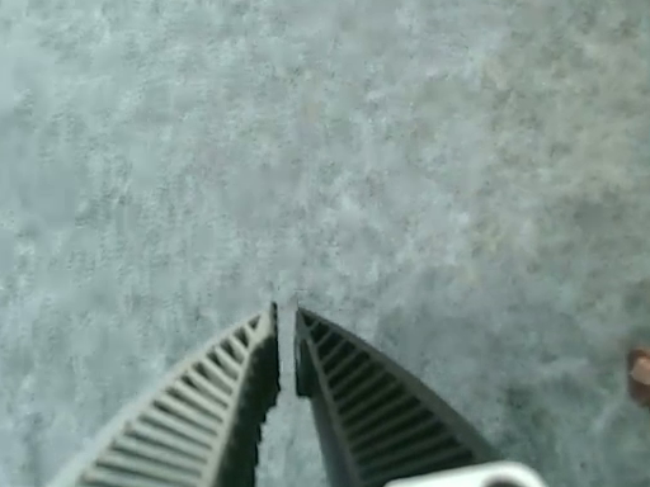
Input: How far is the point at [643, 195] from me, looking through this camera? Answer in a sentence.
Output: The camera is separated from the point at [643, 195] by 17.3 cm.
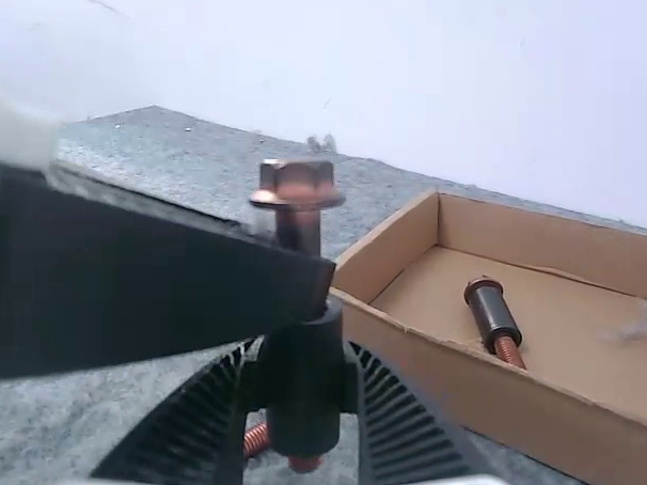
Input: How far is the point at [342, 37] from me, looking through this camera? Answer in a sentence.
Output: The camera is separated from the point at [342, 37] by 48.9 cm.
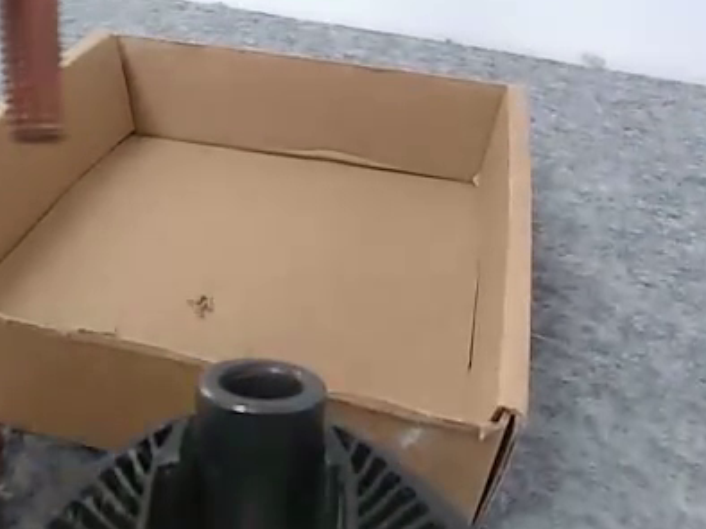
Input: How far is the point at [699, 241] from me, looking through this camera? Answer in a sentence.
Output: The camera is separated from the point at [699, 241] by 28.4 cm.
